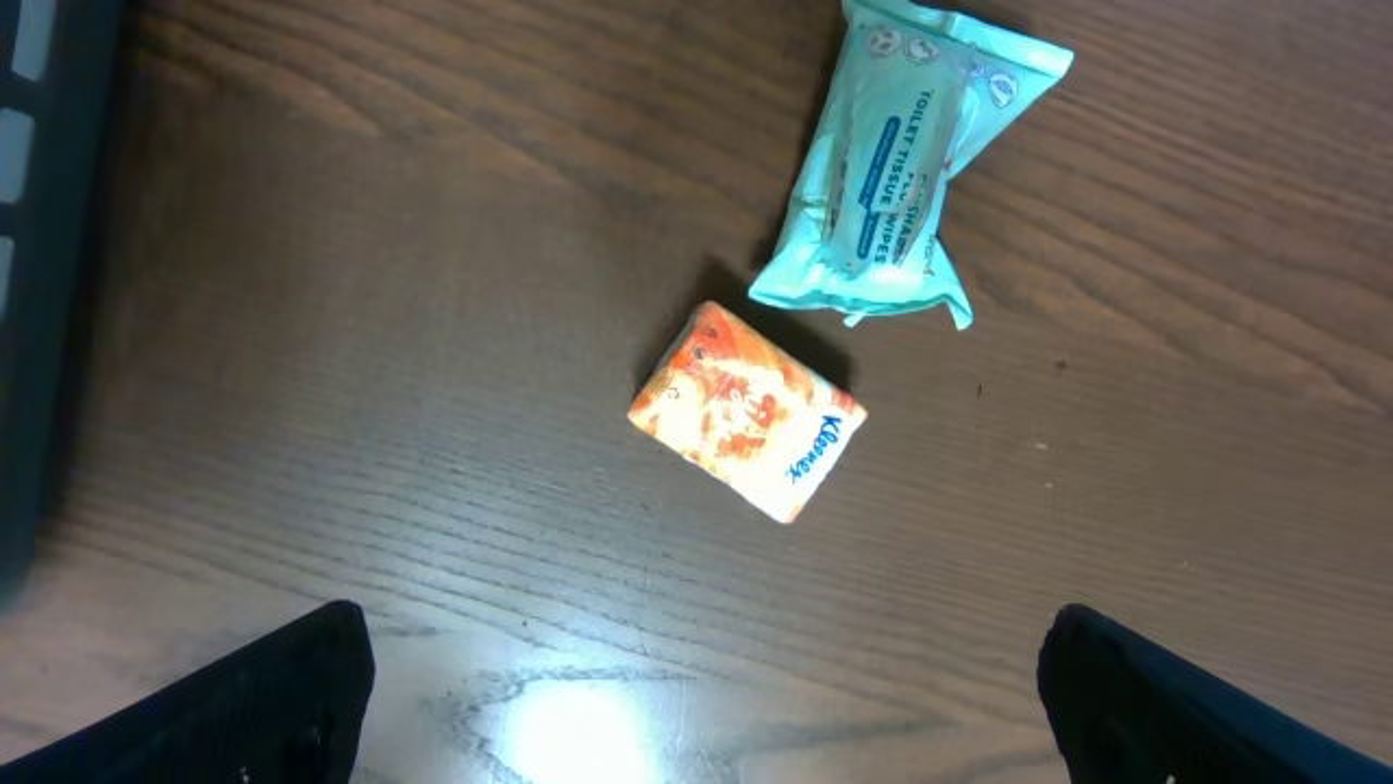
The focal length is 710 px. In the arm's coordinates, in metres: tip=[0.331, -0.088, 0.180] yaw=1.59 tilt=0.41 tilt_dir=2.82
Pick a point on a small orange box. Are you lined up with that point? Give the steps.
Small orange box: at (736, 406)
Going straight down, the gripper lands at: (631, 446)
Gap right in the image ≈ 0.036 m
Gap up in the image ≈ 0.018 m
Image right, in the arm's axes = (cos(yaw), sin(yaw)) = (cos(1.59), sin(1.59)) = (-0.019, 1.000)
Image up, in the arm's axes = (-sin(yaw), cos(yaw)) = (-1.000, -0.019)
Move = gap right × image right + gap up × image up = 0.036 × (-0.019, 1.000) + 0.018 × (-1.000, -0.019) = (-0.019, 0.036) m
Target = tip + move = (0.331, -0.088) + (-0.019, 0.036) = (0.312, -0.052) m
Length of the move = √((-0.019)² + 0.036²) = 0.041 m
Lined up (within 0.02 m)? 0.041 ≥ 0.02, so no
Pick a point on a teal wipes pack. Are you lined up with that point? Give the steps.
Teal wipes pack: at (941, 77)
Going straight down, the gripper lands at: (631, 446)
Gap right in the image ≈ 0.104 m
Gap up in the image ≈ 0.133 m
Image right, in the arm's axes = (cos(yaw), sin(yaw)) = (cos(1.59), sin(1.59)) = (-0.019, 1.000)
Image up, in the arm's axes = (-sin(yaw), cos(yaw)) = (-1.000, -0.019)
Move = gap right × image right + gap up × image up = 0.104 × (-0.019, 1.000) + 0.133 × (-1.000, -0.019) = (-0.135, 0.101) m
Target = tip + move = (0.331, -0.088) + (-0.135, 0.101) = (0.196, 0.013) m
Length of the move = √((-0.135)² + 0.101²) = 0.169 m
Lined up (within 0.02 m)? 0.169 ≥ 0.02, so no
